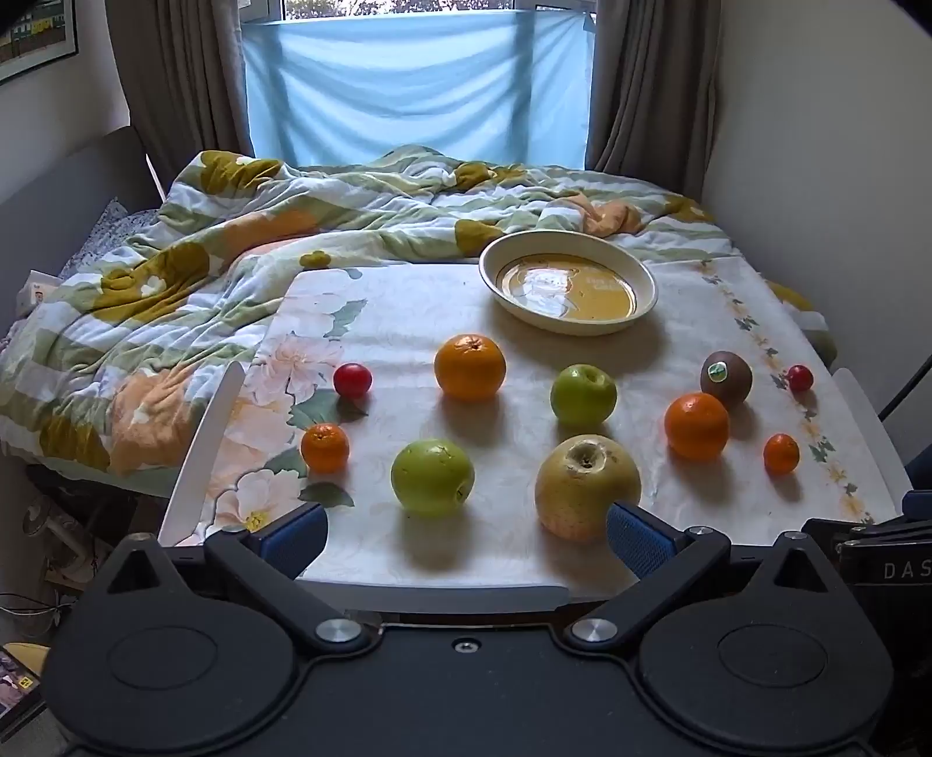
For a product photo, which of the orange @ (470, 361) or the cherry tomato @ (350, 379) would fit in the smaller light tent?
the cherry tomato
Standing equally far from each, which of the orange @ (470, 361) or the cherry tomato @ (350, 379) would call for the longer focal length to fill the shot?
the cherry tomato
